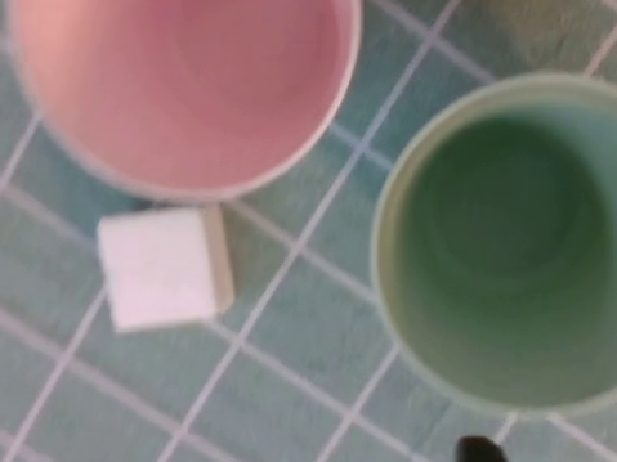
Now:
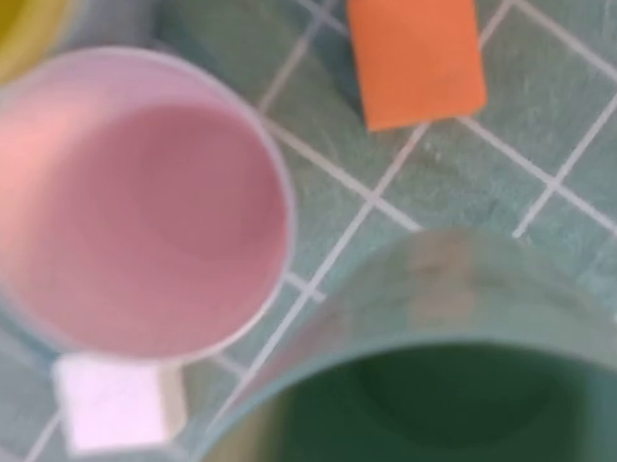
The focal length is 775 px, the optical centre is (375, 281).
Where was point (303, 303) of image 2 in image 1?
[355, 161]
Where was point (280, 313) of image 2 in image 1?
[330, 174]
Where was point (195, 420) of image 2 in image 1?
[242, 297]
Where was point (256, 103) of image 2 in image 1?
out of view
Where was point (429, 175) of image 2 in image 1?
[491, 10]
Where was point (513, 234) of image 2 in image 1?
[584, 74]
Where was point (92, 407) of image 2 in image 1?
[136, 279]
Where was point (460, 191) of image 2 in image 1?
[525, 26]
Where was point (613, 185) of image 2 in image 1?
out of view
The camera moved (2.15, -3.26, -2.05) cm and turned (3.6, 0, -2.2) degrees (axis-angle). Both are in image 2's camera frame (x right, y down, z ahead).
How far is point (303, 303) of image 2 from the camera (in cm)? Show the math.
In image 1: (355, 161)
Lens distortion: small
Corrected for the turn = (355, 161) rotated by (-3.6, 0, 2.2) degrees = (359, 210)
Disparity in y = 210 - 303 = -93 px
Pixels from centre = 210 - 281 = -71 px
Depth = (focal length * move down - pixels from centre * move ahead) / disparity = (775 * (-3.26) - (-71) * (-2.05)) / (-93) = (-2526.5 - 145.55) / (-93) = -2672.05 / (-93) = 28.7 cm
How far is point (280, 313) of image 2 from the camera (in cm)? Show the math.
In image 1: (330, 174)
Lens distortion: small
Corrected for the turn = (330, 174) rotated by (-3.6, 0, 2.2) degrees = (333, 222)
Disparity in y = 222 - 313 = -91 px
Pixels from centre = 222 - 281 = -59 px
Depth = (focal length * move down - pixels from centre * move ahead) / disparity = (775 * (-3.26) - (-59) * (-2.05)) / (-91) = (-2526.5 - 120.95) / (-91) = -2647.45 / (-91) = 29.1 cm
